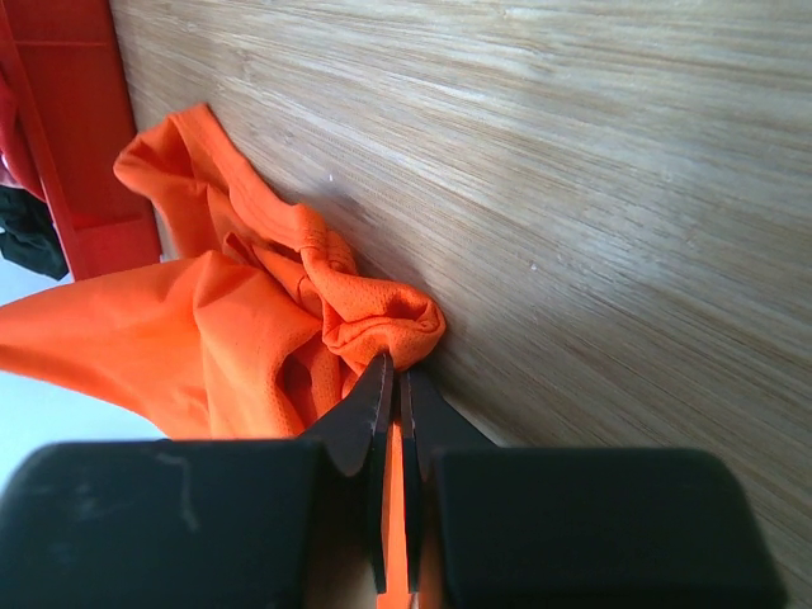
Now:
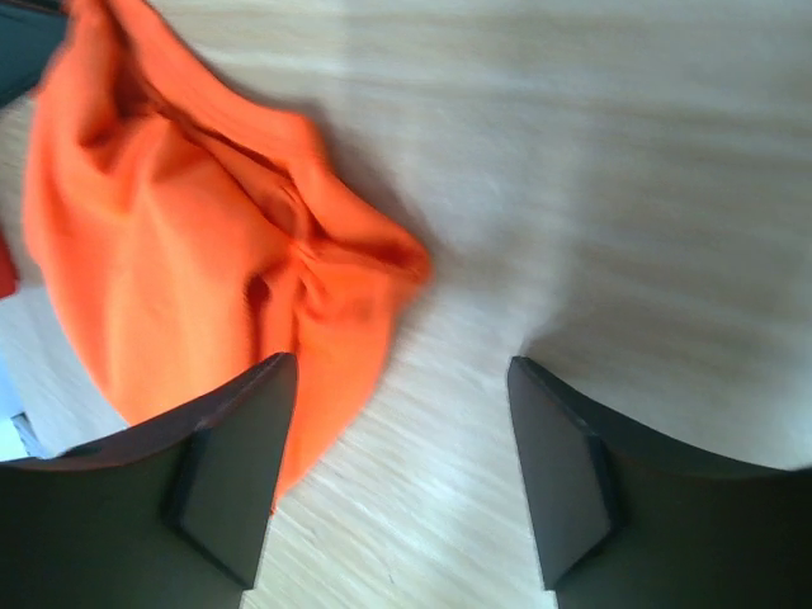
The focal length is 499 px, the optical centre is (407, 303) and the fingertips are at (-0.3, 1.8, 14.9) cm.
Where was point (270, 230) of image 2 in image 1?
[299, 319]
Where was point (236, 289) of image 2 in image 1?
[267, 379]
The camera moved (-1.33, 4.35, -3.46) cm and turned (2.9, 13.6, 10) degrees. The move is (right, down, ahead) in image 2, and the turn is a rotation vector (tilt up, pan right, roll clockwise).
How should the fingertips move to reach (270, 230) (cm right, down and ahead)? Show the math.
Match in image 1: (299, 319)
Lens distortion: small
With the camera's turn undone = (299, 319) rotated by (-2.9, -13.6, -10) degrees = (173, 378)
Shift in y = 378 - 230 = 148 px
Pixels from centre = 378 - 303 = 75 px
Depth = (focal length * move down - pixels from centre * move ahead) / shift = (499 * 4.35 - 75 * (-3.46)) / 148 = (2170.65 - (-259.5)) / 148 = 2430.15 / 148 = 16.4 cm
Right of the camera = (x - centre x) * depth / focal length = (270 - 407) * 16.4 / 499 = -4.5 cm
Down from the camera = (y - centre y) * depth / focal length = (230 - 303) * 16.4 / 499 = -2.4 cm
From the fingertips = (right, down, depth) - fingertips = (-4.5, -2.4, 16.4) - (-0.3, 1.8, 14.9) = (-4.2, -4.2, 1.5) cm
Between the fingers? no
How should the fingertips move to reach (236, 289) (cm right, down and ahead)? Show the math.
Match in image 1: (267, 379)
Lens distortion: small
With the camera's turn undone = (267, 379) rotated by (-2.9, -13.6, -10) degrees = (146, 451)
Shift in y = 451 - 289 = 162 px
Pixels from centre = 451 - 303 = 148 px
Depth = (focal length * move down - pixels from centre * move ahead) / shift = (499 * 4.35 - 148 * (-3.46)) / 162 = (2170.65 - (-512.08)) / 162 = 2682.73 / 162 = 16.6 cm
Right of the camera = (x - centre x) * depth / focal length = (236 - 407) * 16.6 / 499 = -5.7 cm
Down from the camera = (y - centre y) * depth / focal length = (289 - 303) * 16.6 / 499 = -0.5 cm
From the fingertips = (right, down, depth) - fingertips = (-5.7, -0.5, 16.6) - (-0.3, 1.8, 14.9) = (-5.4, -2.3, 1.7) cm
Between the fingers? no
